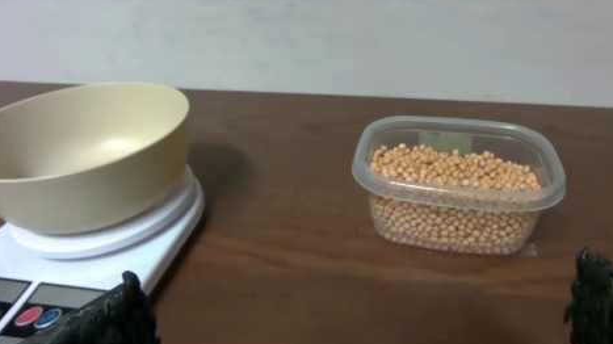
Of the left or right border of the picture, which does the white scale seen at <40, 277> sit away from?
right
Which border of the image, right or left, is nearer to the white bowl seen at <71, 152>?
left
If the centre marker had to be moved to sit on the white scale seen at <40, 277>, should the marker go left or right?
left
